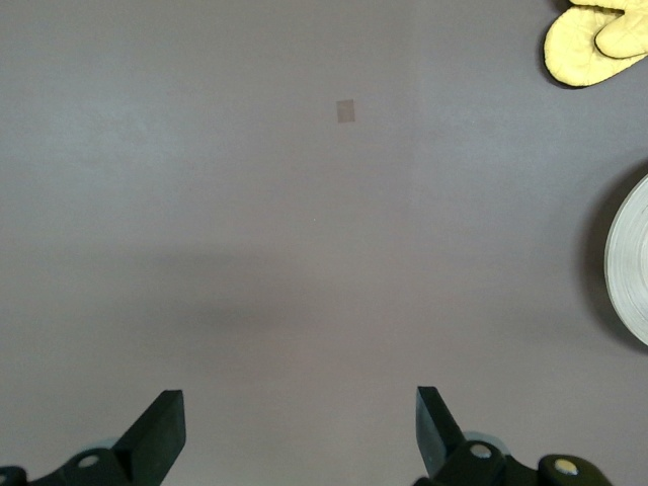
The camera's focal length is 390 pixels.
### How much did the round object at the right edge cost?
The photo can't show what the round object cost, so I can't tell.

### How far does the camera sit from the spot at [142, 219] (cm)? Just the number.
58.4

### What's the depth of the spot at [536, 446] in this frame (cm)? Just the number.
59.3

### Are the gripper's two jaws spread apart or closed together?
The gripper's jaws are spread apart.

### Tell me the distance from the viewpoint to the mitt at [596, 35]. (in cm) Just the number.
49.1

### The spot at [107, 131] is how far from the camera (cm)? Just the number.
56.9

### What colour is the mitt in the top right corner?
The mitt is yellow.

